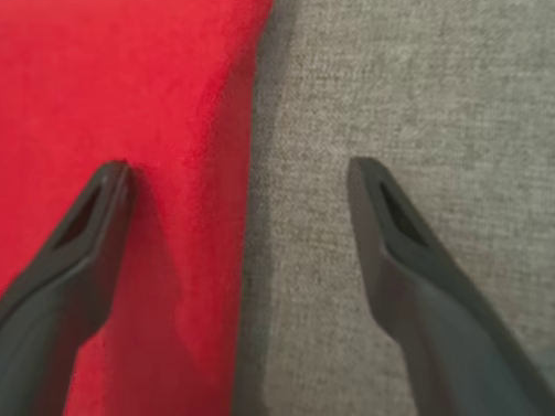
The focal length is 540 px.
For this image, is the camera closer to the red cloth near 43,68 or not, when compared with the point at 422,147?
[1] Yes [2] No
[2]
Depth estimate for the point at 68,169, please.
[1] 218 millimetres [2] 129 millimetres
[2]
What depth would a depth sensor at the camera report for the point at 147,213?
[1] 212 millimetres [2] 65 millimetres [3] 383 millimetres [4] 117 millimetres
[4]
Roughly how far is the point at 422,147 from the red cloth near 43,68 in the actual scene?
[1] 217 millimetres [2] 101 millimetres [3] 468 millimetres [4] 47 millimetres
[2]
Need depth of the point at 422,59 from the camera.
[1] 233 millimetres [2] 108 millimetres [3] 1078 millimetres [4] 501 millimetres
[2]
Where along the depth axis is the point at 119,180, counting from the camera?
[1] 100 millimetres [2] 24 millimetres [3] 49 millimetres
[1]
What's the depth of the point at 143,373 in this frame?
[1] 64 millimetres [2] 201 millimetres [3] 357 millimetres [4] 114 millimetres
[4]
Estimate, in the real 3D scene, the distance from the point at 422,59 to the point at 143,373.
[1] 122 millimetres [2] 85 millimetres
[2]
